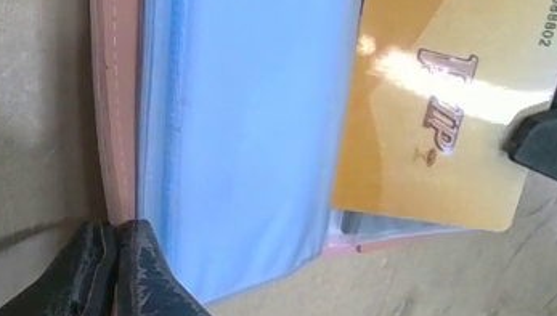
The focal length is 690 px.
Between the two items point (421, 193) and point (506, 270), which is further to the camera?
point (506, 270)

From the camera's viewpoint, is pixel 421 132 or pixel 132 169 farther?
pixel 421 132

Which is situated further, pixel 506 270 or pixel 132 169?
pixel 506 270

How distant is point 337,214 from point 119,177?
0.255ft

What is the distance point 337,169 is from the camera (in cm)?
19.5

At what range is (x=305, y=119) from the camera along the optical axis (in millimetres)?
178

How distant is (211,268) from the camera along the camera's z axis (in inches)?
6.75

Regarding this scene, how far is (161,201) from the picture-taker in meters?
0.15

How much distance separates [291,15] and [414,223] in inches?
3.43

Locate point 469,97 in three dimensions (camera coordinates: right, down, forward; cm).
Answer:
(4.9, -1.6, 19.2)

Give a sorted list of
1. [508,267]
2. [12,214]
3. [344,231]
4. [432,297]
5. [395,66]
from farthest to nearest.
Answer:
[508,267], [432,297], [344,231], [395,66], [12,214]

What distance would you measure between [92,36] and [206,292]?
71 millimetres

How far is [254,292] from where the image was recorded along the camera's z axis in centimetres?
20.9

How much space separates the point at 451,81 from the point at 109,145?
0.309ft

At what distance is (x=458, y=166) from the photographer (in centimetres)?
20.0

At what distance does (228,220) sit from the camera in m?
0.17

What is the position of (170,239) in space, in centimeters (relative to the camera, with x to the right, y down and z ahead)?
(-2.5, 1.9, 15.8)

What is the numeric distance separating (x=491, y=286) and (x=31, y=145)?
234 mm

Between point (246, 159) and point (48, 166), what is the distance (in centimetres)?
4.8

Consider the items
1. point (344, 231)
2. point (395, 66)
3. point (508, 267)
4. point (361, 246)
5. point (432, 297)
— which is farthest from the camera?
point (508, 267)

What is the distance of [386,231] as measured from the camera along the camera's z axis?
216 mm

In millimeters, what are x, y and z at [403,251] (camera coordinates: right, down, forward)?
(43, 33, 259)

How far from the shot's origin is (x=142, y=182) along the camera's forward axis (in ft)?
0.49
